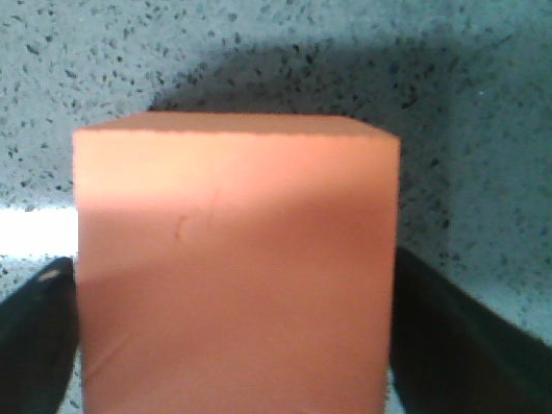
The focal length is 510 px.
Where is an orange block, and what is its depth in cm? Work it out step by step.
Location: (236, 234)
Opposite edges: (78, 263), (393, 263)
Size in the image = 393 - 78 = 315 px
True size ≈ 5.9 cm
Distance = focal length · true size / size in the image = 510 · 5.9 / 315 = 9.6 cm
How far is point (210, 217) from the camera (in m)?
0.095
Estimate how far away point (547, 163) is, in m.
0.150
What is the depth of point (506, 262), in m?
0.154
